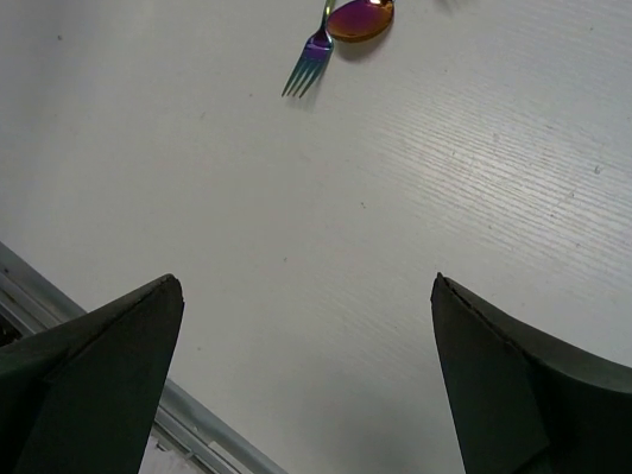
Q1. Which is at less depth: the spot at (361, 128) or the spot at (23, 111)? Tell me briefly.
A1. I'd say the spot at (361, 128).

Q2. Which is at less depth: the spot at (601, 127) or the spot at (623, 371)? Tell me briefly.
A2. I'd say the spot at (623, 371).

Q3. how far apart the spot at (23, 111) and the spot at (601, 127)
Tell me briefly.
A3. Close to 20.4 in.

Q4. Report the depth value at the spot at (383, 323). Tell me briefly.
A4. The spot at (383, 323) sits about 12.7 in away.

